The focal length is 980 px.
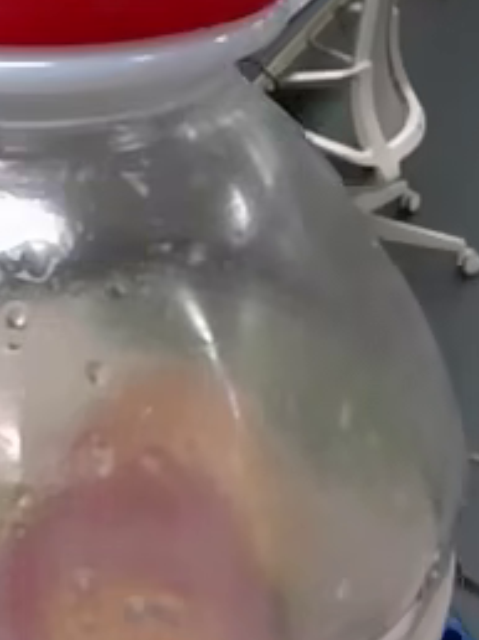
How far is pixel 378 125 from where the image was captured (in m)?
2.31

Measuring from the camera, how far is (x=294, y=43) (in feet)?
7.06

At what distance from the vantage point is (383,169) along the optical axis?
7.541 feet

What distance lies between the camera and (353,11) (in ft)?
8.88

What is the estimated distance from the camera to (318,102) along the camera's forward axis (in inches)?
102.42

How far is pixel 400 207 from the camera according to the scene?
9.567ft

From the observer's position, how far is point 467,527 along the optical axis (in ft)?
6.12

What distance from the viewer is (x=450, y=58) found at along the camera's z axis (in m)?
4.00

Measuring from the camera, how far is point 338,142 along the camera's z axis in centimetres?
237.1
